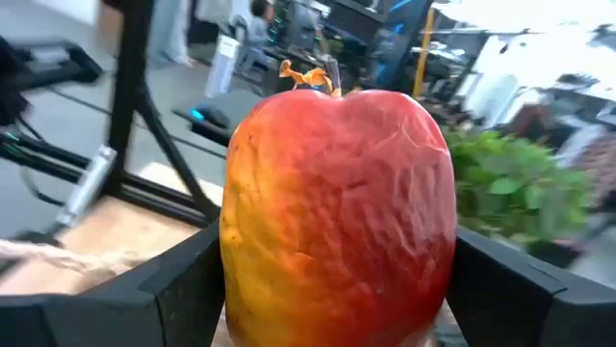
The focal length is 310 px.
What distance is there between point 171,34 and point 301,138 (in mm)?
4402

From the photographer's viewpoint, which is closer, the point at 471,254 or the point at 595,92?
the point at 471,254

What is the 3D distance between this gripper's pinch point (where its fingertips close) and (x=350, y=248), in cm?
3.8

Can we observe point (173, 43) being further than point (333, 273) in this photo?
Yes

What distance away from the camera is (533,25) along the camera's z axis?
12.942ft

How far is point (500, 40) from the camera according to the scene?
13.713ft

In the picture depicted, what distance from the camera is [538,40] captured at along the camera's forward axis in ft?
12.973

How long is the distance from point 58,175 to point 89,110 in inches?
98.33

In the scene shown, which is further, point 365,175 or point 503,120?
point 503,120

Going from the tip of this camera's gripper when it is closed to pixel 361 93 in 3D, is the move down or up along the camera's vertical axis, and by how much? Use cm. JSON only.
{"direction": "up", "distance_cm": 4.0}

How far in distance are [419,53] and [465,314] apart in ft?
3.015

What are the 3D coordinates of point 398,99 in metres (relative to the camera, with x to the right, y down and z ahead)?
(0.025, -0.020, 0.082)

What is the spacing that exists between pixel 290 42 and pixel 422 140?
160.59 inches

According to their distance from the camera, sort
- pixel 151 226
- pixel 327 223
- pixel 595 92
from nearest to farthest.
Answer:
pixel 327 223 → pixel 151 226 → pixel 595 92

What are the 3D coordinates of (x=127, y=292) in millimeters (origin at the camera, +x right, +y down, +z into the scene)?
(-33, 22, 57)

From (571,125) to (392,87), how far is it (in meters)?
4.453

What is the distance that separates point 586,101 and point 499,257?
5.186m

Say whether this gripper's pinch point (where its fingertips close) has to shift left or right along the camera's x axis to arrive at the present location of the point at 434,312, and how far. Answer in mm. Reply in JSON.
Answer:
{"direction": "right", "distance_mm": 23}

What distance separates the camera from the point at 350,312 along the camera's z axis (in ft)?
0.238

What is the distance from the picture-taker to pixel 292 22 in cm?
383.0

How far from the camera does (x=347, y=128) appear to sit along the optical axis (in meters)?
0.076

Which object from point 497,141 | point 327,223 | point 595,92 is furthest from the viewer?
point 595,92

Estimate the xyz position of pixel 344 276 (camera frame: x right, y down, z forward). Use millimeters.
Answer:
(9, 23, 72)

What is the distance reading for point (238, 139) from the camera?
8.1 cm

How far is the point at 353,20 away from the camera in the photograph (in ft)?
13.387

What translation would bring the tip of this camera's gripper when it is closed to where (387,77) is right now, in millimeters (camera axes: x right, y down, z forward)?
(229, -306, 799)

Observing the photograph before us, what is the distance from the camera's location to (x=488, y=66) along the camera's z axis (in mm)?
4309
